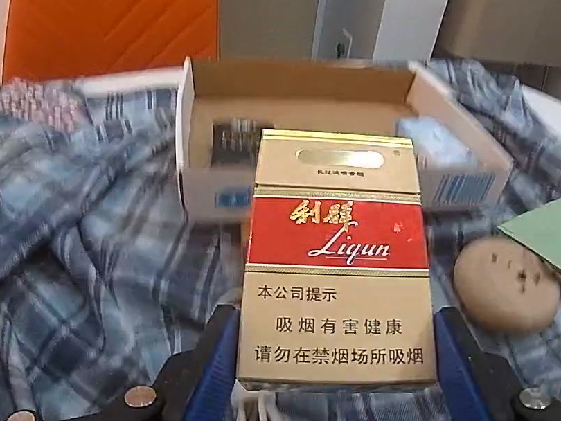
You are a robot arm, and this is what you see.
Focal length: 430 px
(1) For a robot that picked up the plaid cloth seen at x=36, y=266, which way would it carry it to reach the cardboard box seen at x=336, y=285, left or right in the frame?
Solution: Right
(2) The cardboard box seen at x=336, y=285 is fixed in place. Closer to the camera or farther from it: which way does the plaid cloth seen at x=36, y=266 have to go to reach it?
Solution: Closer
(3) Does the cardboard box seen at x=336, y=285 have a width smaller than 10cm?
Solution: Yes
